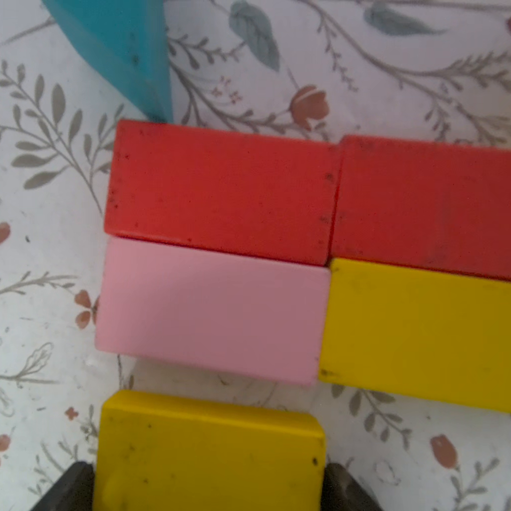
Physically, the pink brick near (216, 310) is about 2.4 inches in length.
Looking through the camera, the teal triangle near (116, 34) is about 3.0 inches away.
